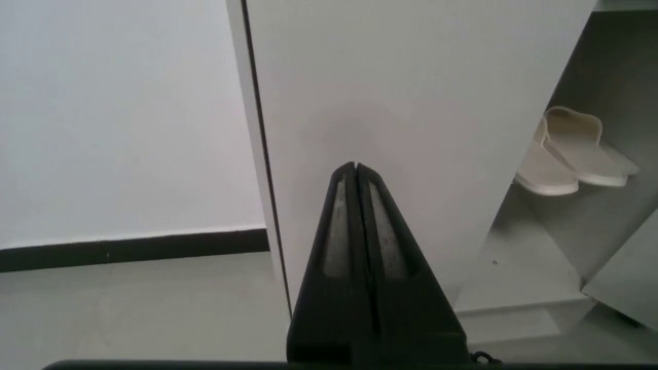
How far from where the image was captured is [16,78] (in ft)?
1.89

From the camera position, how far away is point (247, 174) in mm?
748

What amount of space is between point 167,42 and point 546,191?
24.69 inches

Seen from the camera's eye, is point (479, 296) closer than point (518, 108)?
No

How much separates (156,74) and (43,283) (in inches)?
25.66

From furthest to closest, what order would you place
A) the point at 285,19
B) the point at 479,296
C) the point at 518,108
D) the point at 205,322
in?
the point at 205,322 > the point at 479,296 > the point at 518,108 > the point at 285,19

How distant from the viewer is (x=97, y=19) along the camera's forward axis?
0.53m

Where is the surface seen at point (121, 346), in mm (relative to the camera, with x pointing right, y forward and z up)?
(-452, 734, -345)

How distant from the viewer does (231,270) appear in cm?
86.1

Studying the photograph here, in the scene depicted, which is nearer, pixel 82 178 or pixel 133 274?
pixel 82 178

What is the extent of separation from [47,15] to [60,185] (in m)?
0.36

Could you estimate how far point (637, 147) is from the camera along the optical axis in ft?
1.73

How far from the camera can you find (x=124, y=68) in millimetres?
578

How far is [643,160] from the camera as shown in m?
0.52

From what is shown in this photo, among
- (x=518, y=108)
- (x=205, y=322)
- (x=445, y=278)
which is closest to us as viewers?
(x=518, y=108)

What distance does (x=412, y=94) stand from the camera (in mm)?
309

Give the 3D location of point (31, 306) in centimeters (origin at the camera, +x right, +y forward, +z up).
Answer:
(-70.9, 80.1, -28.0)

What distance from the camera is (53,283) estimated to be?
2.759ft

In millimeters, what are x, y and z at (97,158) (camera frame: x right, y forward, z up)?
(-475, 690, 63)

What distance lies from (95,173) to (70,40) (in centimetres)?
27.7

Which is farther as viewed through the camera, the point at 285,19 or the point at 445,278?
the point at 445,278

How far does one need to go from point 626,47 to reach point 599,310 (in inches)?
23.70

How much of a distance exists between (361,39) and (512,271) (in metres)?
0.60
